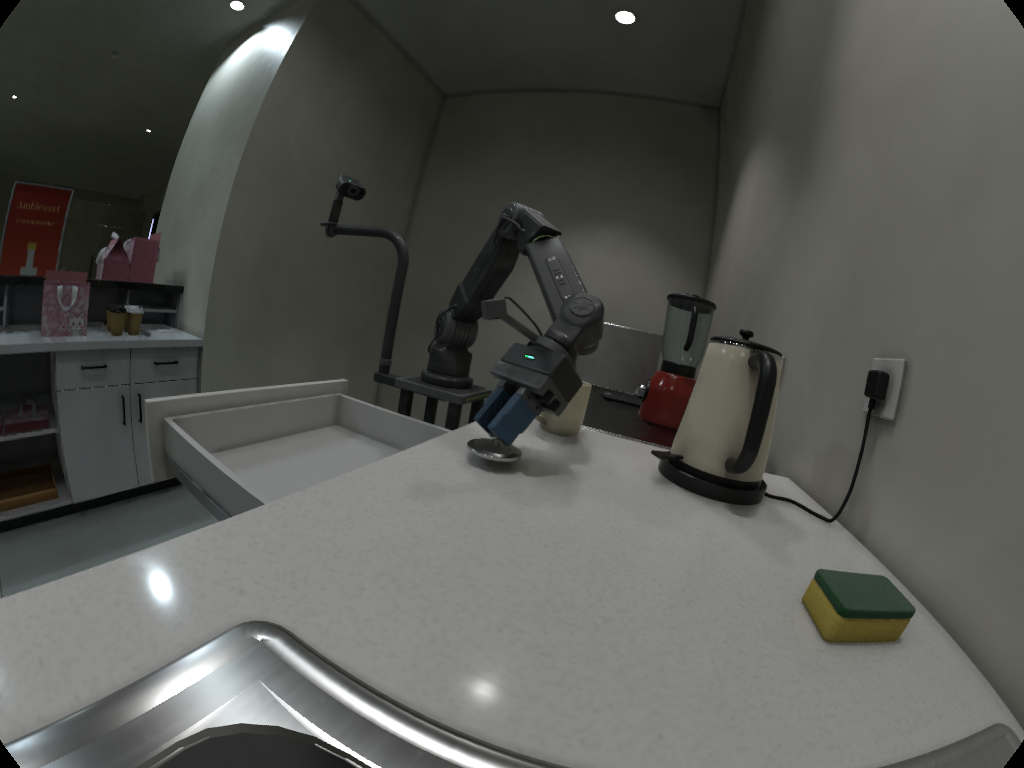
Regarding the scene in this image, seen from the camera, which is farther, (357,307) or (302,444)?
(357,307)

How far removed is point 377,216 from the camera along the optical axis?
2.351 m

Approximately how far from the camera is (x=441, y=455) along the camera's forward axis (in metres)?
0.440

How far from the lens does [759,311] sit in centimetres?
101.1

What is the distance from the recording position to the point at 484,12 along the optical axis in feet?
4.802

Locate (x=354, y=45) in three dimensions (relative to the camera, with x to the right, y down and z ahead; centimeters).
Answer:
(-97.9, -210.4, 151.4)

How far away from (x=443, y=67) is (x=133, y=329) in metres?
2.660

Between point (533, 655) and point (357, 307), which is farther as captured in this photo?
point (357, 307)

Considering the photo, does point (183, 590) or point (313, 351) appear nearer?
point (183, 590)

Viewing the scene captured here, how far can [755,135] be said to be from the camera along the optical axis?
1.094 metres

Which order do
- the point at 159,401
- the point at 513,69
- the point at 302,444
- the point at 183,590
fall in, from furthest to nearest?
1. the point at 513,69
2. the point at 302,444
3. the point at 159,401
4. the point at 183,590

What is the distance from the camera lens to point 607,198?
222.0cm

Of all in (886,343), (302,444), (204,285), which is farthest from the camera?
(204,285)

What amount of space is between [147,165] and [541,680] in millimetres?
8001

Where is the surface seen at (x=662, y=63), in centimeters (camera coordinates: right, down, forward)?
(95.2, -202.7, 163.0)

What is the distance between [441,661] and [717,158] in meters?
2.828

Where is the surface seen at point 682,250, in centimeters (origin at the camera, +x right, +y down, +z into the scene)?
(107.5, -84.2, 210.3)

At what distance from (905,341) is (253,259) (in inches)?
90.91

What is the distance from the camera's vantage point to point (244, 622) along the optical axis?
12.6cm

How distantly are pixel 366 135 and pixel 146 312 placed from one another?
1766 mm

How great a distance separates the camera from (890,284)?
34.3cm

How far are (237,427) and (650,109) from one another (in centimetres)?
292.6

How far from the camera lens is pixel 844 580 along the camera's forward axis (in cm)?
18.9
